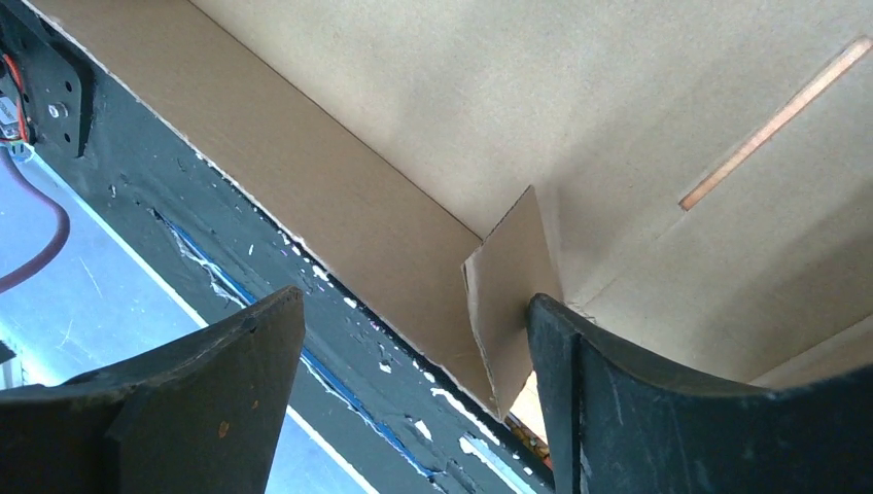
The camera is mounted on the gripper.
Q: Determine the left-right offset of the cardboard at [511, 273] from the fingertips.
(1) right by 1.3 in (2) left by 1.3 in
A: 1
